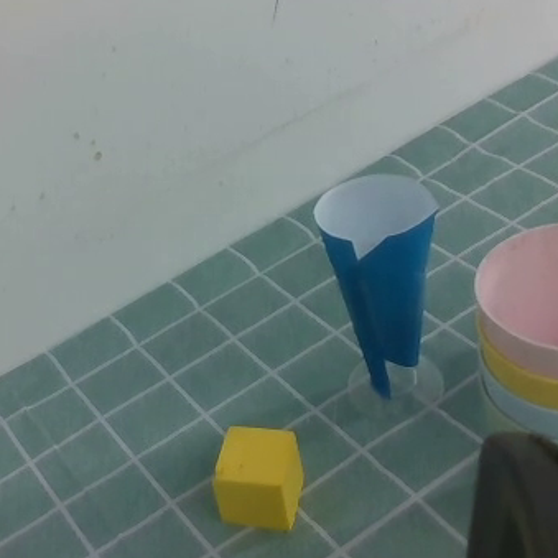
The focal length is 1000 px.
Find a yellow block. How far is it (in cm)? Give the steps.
Position in the image: (257, 483)
Edges: (252, 526), (265, 428)
Apparent span = √((265 − 252)² + (526 − 428)²) = 99 px
True span ≈ 5.0 cm
Depth = focal length × true span ÷ apparent span = 1000 × 5.0 ÷ 99 = 50.5 cm
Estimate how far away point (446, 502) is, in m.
0.506
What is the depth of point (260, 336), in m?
0.637
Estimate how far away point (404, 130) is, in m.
0.773
